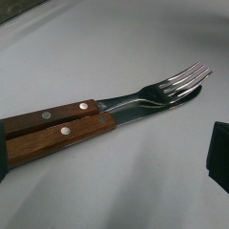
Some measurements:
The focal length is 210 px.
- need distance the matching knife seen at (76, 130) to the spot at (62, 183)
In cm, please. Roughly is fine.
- About 3 cm
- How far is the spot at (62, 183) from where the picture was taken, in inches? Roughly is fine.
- About 5 in
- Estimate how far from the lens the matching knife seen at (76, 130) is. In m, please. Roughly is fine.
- About 0.13 m
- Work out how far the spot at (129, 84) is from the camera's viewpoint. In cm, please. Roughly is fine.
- About 19 cm
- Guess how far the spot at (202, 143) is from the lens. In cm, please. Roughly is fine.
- About 16 cm
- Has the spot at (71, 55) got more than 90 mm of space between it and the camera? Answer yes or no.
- Yes
